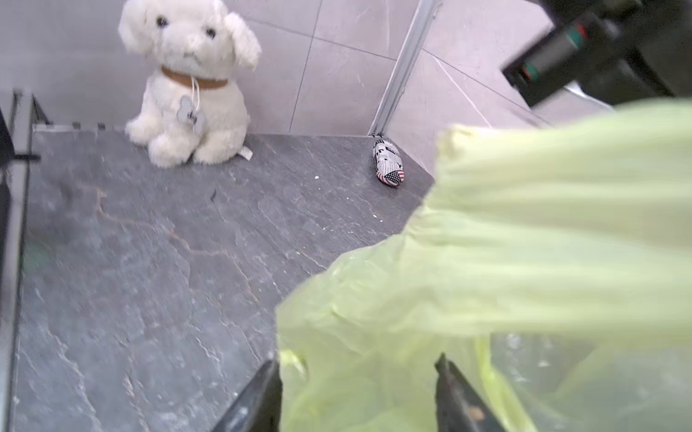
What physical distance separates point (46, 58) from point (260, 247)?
41.9 cm

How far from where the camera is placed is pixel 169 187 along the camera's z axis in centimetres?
43.1

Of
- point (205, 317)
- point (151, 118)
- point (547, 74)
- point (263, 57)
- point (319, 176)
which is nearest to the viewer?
point (547, 74)

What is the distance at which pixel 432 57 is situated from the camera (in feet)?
2.51

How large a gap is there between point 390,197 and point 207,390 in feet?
1.42

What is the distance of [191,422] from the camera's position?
0.853ft

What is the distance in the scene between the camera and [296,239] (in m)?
0.44

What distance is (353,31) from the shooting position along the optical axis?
69.0 cm

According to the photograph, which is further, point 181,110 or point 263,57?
point 263,57

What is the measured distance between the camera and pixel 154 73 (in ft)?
1.42

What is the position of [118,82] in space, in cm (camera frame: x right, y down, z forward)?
(-37.8, -21.0, 52.6)

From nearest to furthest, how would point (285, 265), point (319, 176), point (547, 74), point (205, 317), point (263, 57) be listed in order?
1. point (547, 74)
2. point (205, 317)
3. point (285, 265)
4. point (319, 176)
5. point (263, 57)

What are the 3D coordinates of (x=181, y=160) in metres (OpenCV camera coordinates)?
(-0.242, -0.078, 0.468)

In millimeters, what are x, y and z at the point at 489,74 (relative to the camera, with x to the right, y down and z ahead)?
(322, -295, 655)

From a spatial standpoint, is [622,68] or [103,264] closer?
[622,68]

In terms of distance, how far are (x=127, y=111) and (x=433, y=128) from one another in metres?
0.66

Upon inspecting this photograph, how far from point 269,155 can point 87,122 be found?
0.30 metres

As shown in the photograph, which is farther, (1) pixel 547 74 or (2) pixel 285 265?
(2) pixel 285 265

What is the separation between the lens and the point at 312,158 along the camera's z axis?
62.3 cm

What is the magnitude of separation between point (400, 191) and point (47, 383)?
54.6 cm

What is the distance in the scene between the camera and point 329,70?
72.1 centimetres

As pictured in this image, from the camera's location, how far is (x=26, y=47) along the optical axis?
1.471 ft

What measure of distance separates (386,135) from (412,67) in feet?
0.63
